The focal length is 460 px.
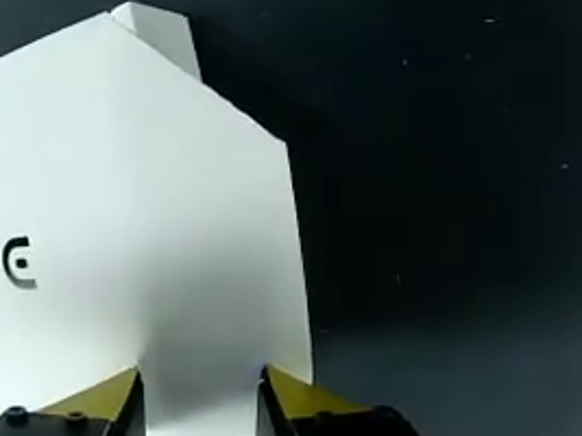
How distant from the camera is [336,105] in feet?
0.44

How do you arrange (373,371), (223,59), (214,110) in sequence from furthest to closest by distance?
(373,371)
(223,59)
(214,110)

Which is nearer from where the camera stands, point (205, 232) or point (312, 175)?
point (205, 232)

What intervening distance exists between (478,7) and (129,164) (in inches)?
4.28

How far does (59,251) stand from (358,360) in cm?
10.6

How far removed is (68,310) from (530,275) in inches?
5.69

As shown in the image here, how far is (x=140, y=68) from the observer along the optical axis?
0.10 metres

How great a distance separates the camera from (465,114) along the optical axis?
128 millimetres

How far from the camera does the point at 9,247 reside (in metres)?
0.12

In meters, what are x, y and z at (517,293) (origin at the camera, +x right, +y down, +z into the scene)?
(0.077, 0.024, 0.139)

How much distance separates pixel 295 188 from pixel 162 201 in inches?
1.90

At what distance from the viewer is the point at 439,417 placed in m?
0.16

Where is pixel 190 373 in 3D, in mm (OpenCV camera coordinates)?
(-26, 42, 116)

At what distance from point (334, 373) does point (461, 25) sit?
12.3 centimetres

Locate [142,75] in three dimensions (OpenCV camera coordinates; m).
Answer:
(-0.035, -0.035, 0.104)

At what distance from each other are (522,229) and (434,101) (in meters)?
0.05

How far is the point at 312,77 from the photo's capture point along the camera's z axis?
0.13m

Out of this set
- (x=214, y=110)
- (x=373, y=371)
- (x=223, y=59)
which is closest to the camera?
(x=214, y=110)

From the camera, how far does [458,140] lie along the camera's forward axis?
0.13 meters

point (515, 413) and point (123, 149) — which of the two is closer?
point (123, 149)

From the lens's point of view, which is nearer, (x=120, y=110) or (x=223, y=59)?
(x=120, y=110)

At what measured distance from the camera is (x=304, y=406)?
0.295 ft

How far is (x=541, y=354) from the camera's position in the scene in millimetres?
144
